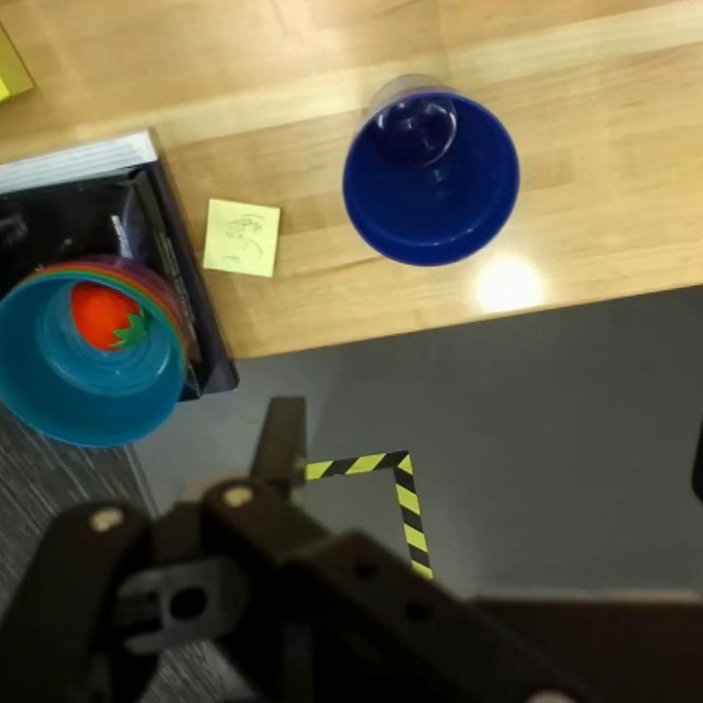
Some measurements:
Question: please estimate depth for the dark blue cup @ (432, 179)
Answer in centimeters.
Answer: 47.4 cm.

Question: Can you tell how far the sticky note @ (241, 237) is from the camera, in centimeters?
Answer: 51.8 cm.

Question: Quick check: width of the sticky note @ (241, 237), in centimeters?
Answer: 5.2 cm.

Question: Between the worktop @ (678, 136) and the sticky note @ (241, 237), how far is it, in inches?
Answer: 12.4 in.

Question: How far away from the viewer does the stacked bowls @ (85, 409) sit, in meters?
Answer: 0.480 m.

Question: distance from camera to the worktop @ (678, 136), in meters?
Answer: 0.496 m.

